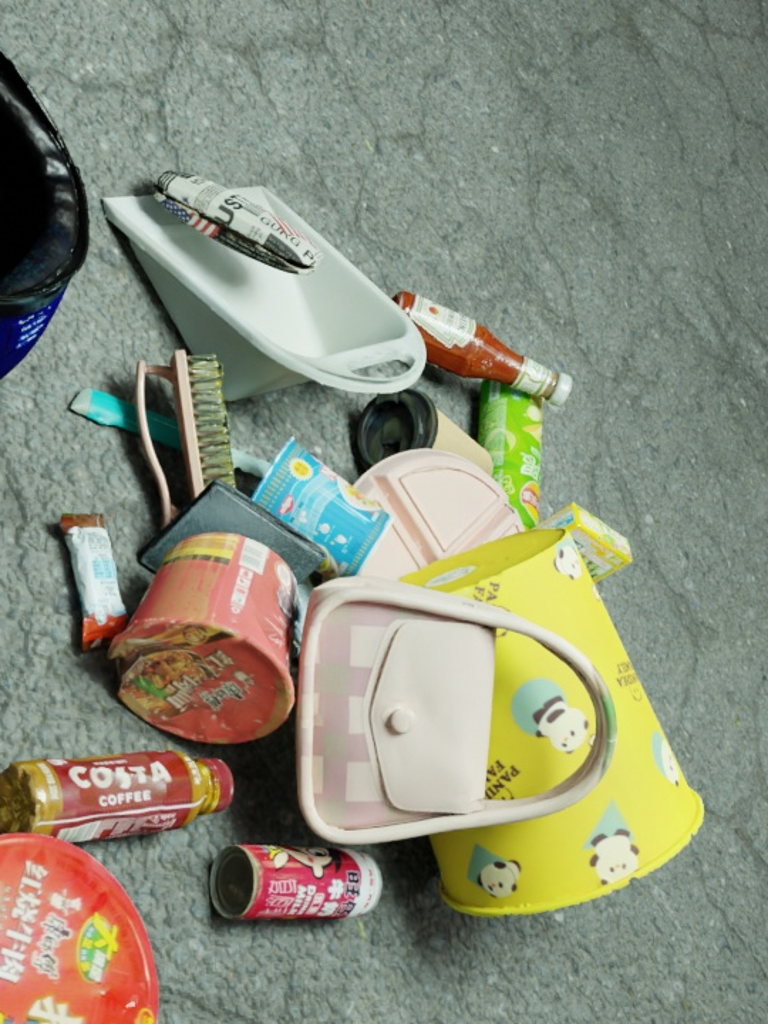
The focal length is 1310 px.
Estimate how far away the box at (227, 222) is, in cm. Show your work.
Edges: (156, 181), (317, 262)
Physical size ~ 16.0 cm
Size in pixels = sqrt((317 - 156)**2 + (262 - 181)**2) = 180 px
Depth = focal length * physical size / size in pixels = 1310 * 16.0 / 180 = 116.4 cm
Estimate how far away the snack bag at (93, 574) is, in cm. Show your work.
Edges: (78, 513), (102, 647)
Physical size ~ 10.2 cm
Size in pixels = sqrt((102 - 78)**2 + (647 - 513)**2) = 136 px
Depth = focal length * physical size / size in pixels = 1310 * 10.2 / 136 = 98.2 cm
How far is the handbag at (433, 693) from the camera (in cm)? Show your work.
Edges: (295, 709), (613, 709)
Physical size ~ 23.3 cm
Size in pixels = 613 - 295 = 318 px
Depth = focal length * physical size / size in pixels = 1310 * 23.3 / 318 = 96.0 cm
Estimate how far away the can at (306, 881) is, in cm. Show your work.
Edges: (208, 881), (383, 881)
Physical size ~ 13.3 cm
Size in pixels = 383 - 208 = 175 px
Depth = focal length * physical size / size in pixels = 1310 * 13.3 / 175 = 99.6 cm
